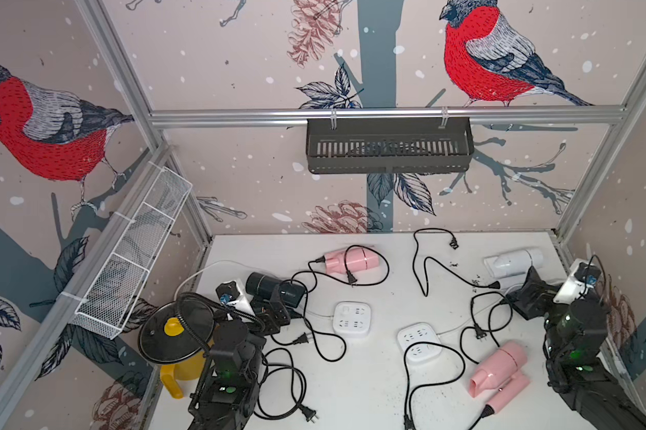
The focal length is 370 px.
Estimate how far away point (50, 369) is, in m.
0.675
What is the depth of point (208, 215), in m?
1.215
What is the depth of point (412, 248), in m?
1.194
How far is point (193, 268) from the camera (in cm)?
121.0
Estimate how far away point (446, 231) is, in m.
1.252
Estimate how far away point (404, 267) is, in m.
1.140
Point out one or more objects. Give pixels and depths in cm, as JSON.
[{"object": "white wire basket", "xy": [105, 307], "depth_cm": 73.2}]
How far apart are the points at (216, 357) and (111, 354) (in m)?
0.416
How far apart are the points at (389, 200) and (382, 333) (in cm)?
43.7
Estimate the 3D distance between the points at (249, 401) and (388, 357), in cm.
41.7
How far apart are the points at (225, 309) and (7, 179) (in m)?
0.398
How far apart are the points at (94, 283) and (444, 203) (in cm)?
93.7
